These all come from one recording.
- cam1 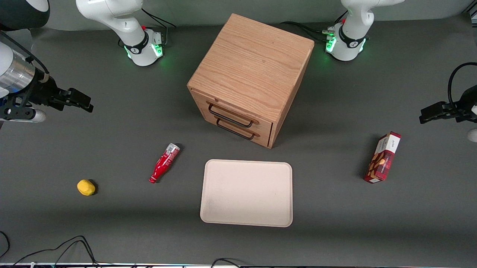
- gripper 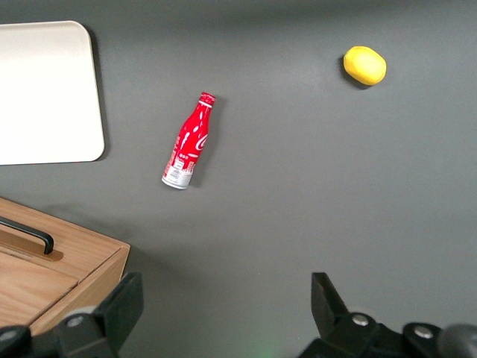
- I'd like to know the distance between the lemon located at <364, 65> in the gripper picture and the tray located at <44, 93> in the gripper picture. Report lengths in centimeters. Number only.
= 61
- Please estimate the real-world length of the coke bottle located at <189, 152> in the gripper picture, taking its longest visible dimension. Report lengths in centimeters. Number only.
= 19
